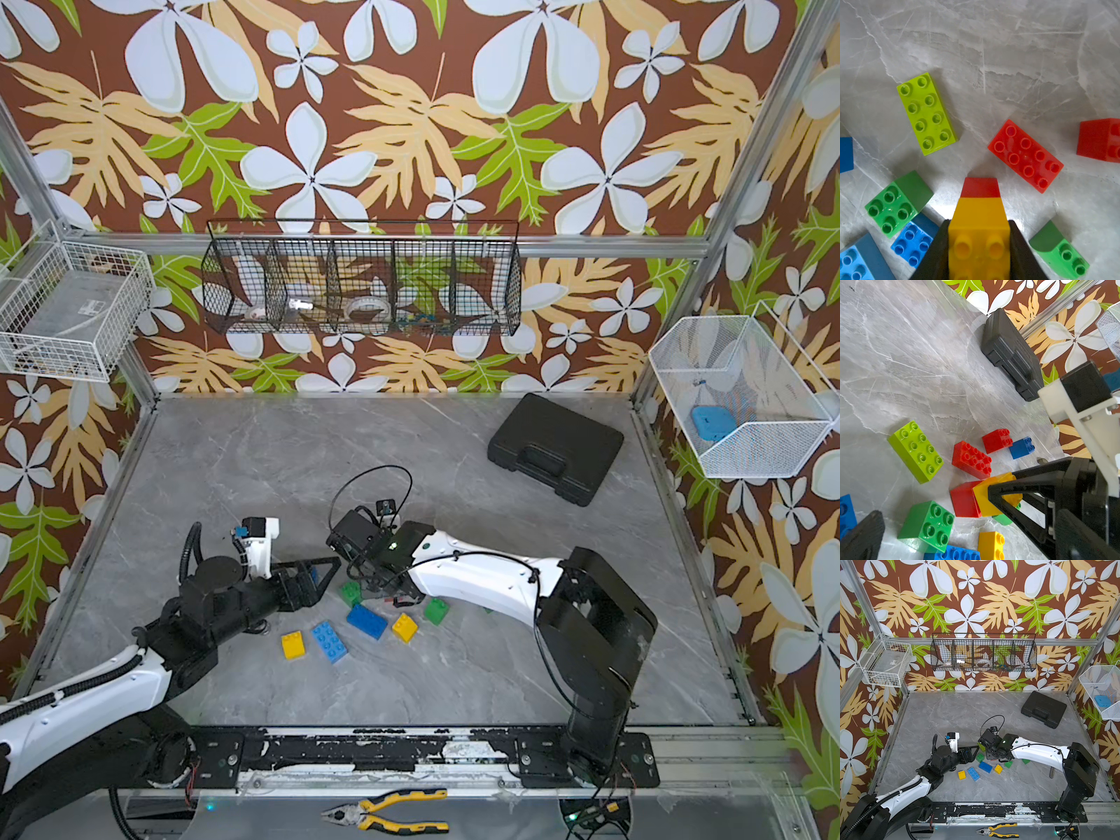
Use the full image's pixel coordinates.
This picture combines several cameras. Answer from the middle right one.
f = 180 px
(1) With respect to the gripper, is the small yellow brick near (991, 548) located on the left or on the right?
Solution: From what I can see, right.
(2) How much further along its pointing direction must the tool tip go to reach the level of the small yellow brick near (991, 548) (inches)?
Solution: 2.7 inches.
